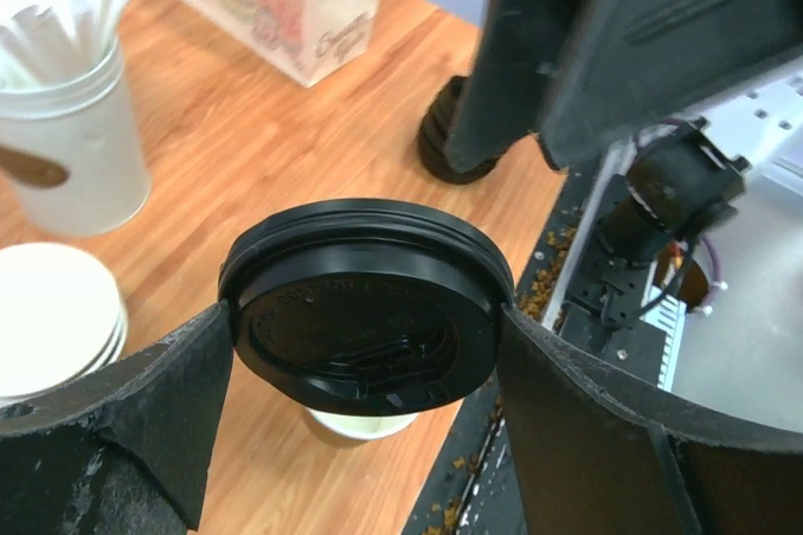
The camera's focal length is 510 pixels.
need width of the round black lid at (x=366, y=304)
Report lengths in inches.
2.8
What's the camera's distance to the round black lid at (x=366, y=304)? Report lengths in inches.
5.2
